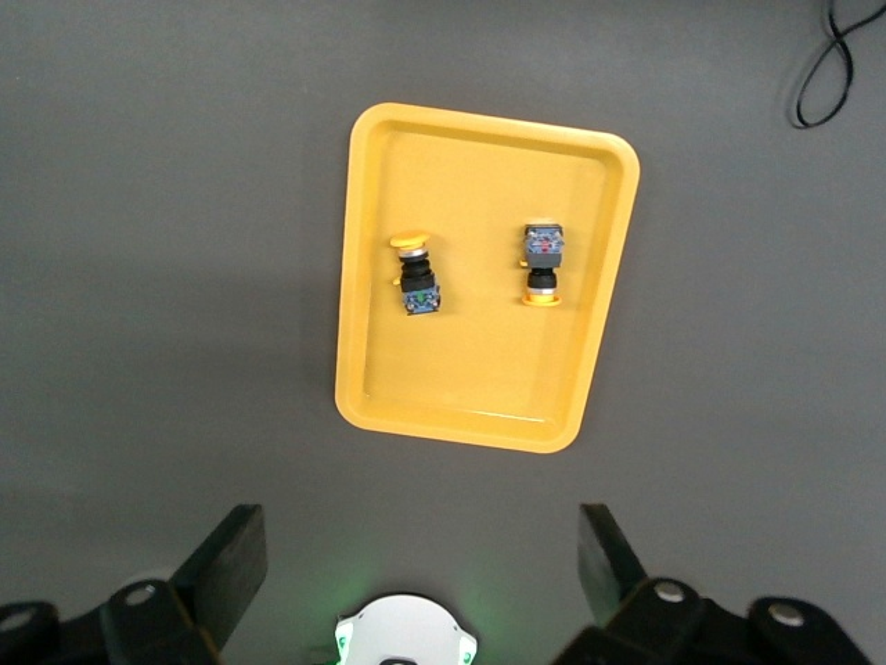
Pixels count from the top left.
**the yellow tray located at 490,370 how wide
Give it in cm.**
26.2 cm

